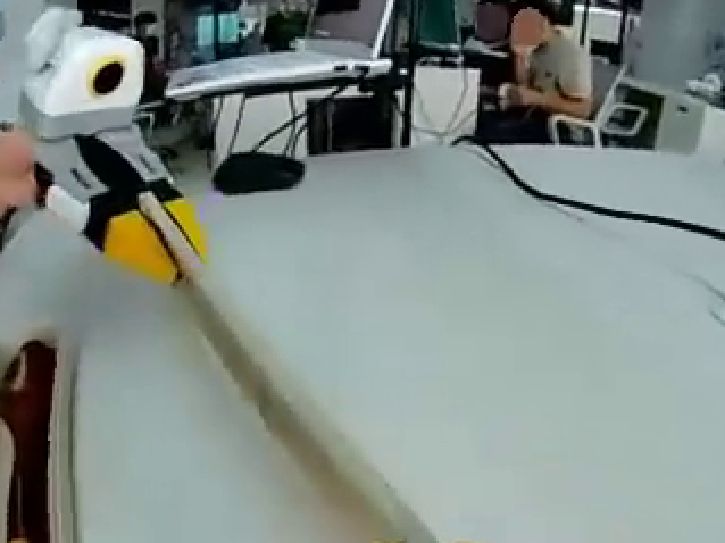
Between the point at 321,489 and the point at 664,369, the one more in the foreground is the point at 321,489.
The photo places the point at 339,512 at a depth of 171 mm.
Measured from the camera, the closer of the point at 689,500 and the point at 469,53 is the point at 689,500.
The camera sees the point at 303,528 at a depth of 164 mm.
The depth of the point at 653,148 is 2797 mm.
